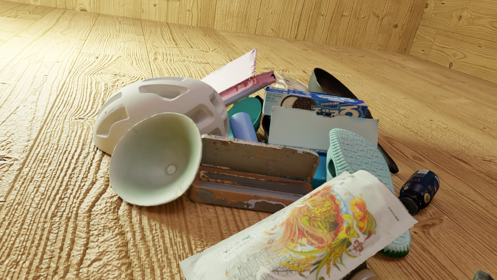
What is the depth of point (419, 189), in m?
0.662
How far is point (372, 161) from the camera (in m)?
0.603
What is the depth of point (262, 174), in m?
0.568
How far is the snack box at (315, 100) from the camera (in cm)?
80.2
